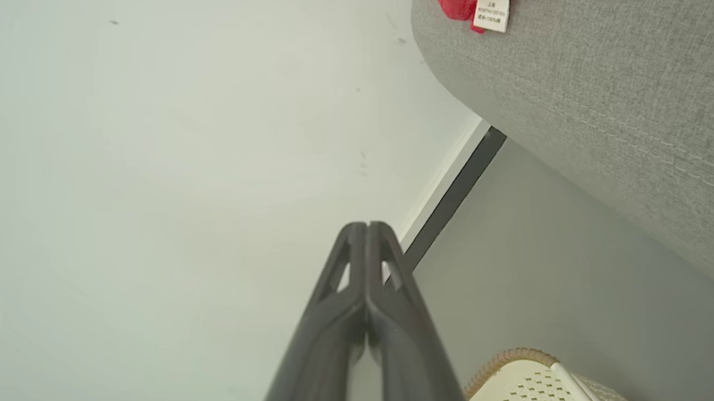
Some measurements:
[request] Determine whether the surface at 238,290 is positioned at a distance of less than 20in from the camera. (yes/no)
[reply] no
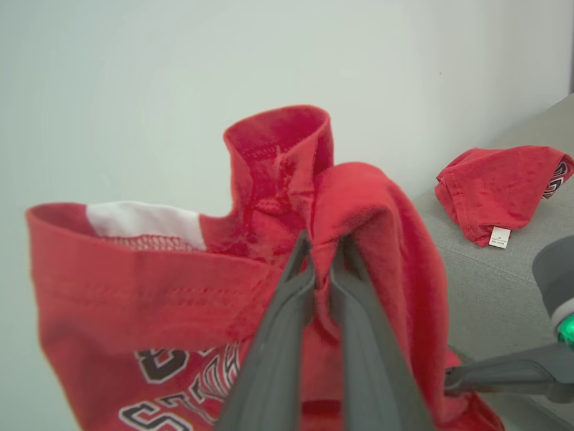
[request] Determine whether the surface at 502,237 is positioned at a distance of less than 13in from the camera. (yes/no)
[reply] no
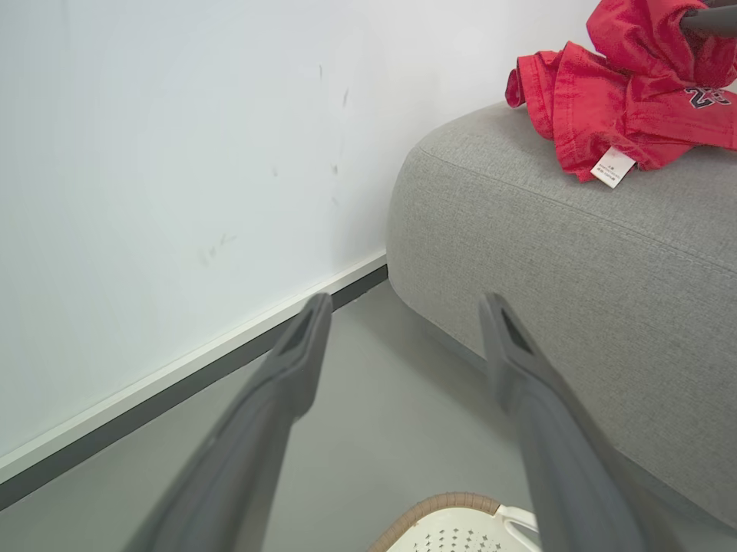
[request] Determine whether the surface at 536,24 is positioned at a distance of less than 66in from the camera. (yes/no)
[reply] yes
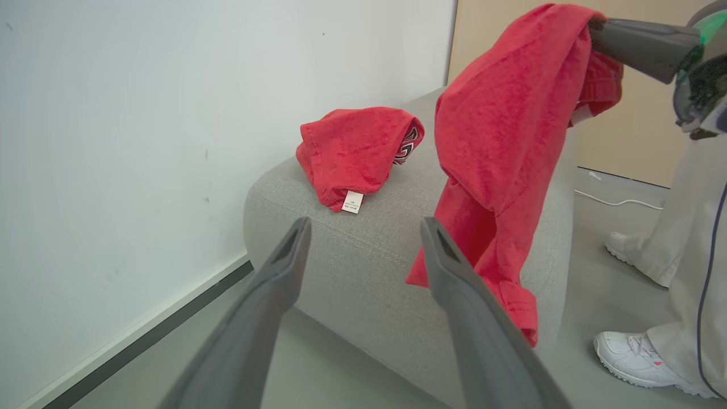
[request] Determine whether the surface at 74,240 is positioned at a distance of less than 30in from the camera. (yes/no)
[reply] yes
